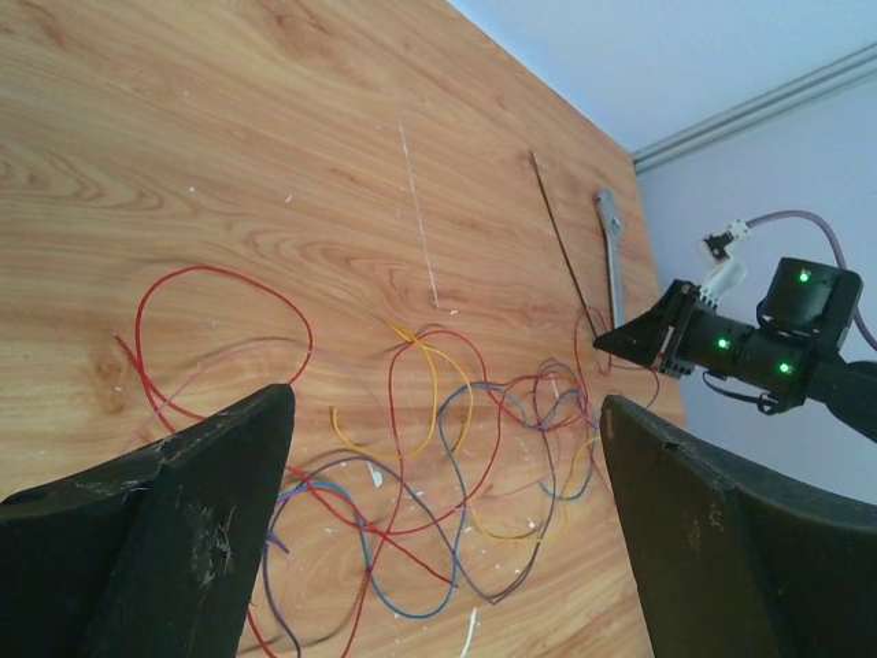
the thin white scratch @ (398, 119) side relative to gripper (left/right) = left
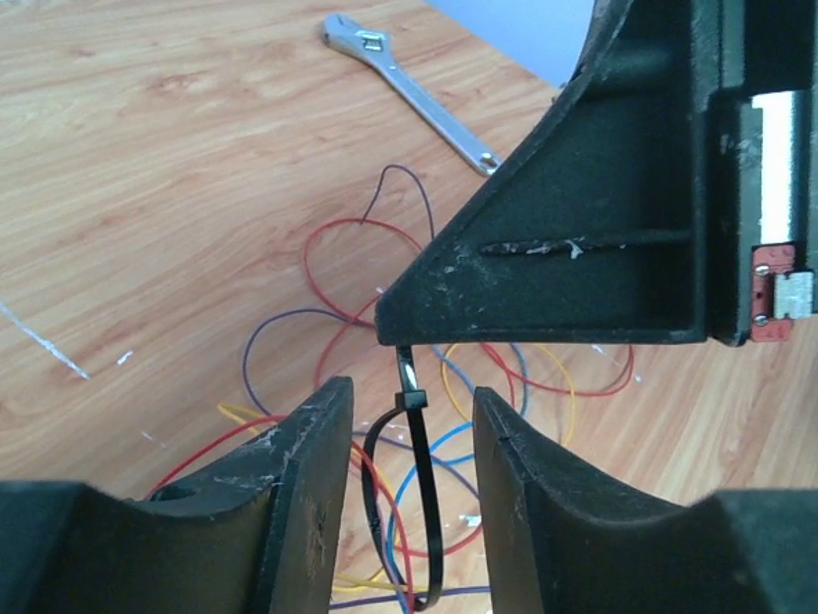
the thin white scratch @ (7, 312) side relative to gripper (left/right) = left
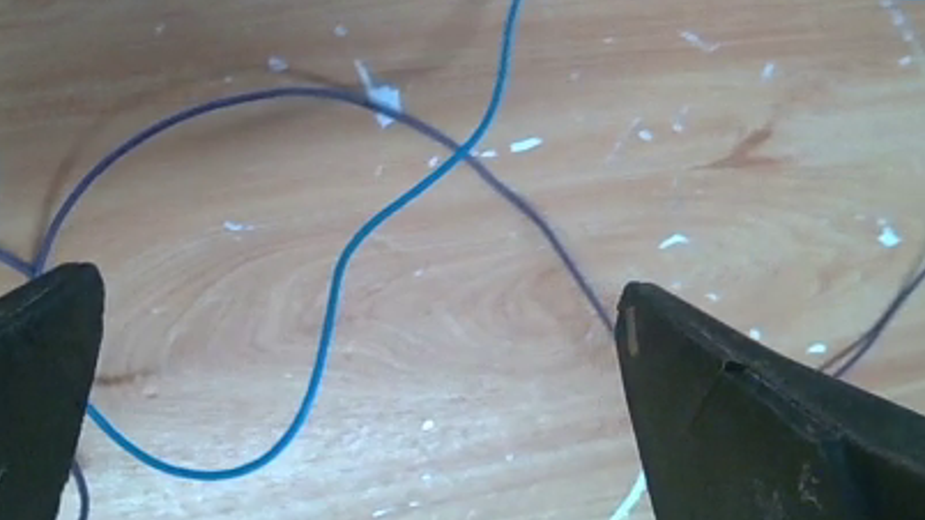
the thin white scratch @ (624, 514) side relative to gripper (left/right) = right
